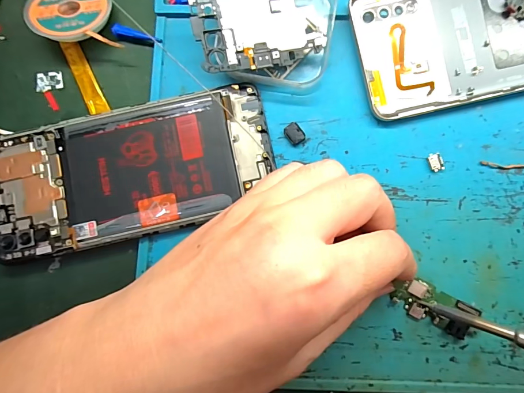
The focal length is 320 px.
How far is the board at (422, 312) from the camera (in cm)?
17.5
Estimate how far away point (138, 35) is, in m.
0.191
